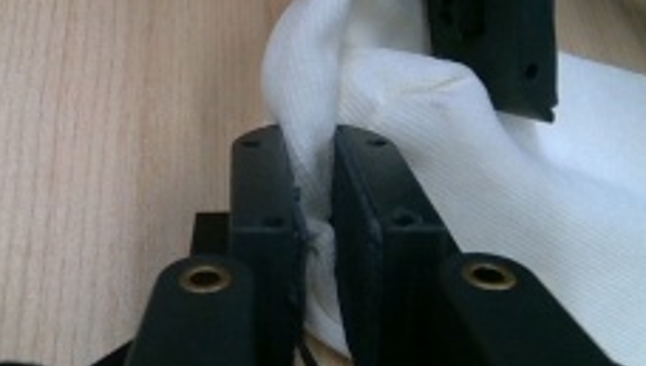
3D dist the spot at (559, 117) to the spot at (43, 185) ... 94 mm
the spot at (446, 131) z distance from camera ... 100 mm
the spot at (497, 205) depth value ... 99 mm
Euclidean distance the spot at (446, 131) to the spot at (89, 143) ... 64 mm
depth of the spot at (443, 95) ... 100 mm
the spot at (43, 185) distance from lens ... 106 mm
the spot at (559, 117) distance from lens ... 116 mm
